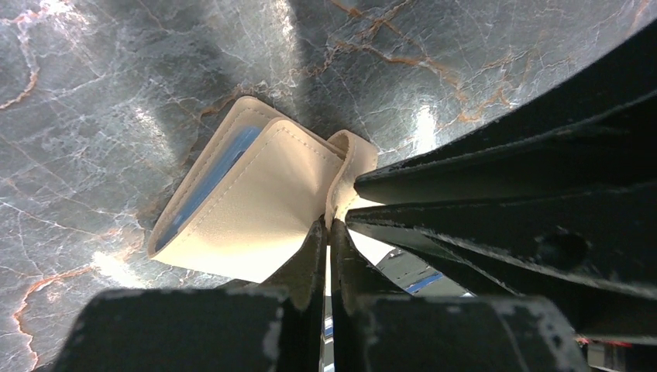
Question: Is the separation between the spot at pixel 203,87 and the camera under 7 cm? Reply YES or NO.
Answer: NO

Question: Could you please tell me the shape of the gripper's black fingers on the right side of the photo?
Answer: Long and tapered, narrowing towards the tips

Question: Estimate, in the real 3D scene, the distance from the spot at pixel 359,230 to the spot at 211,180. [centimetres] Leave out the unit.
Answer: 5.8

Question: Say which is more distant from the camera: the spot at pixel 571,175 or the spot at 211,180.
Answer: spot at 211,180

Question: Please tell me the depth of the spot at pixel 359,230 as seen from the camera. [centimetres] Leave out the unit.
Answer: 12.9

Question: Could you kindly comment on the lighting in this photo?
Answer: Bright light reflects off the glossy surface in several spots, while the gripper and the lower right area are quite dark.

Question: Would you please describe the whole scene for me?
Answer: A black gripper is at a beige, stitched wallet-like item with something blue showing inside it. The item rests on a dark grey stone-look surface with white and rusty-brown veins. Part of the view at the lower right is dark and cluttered.

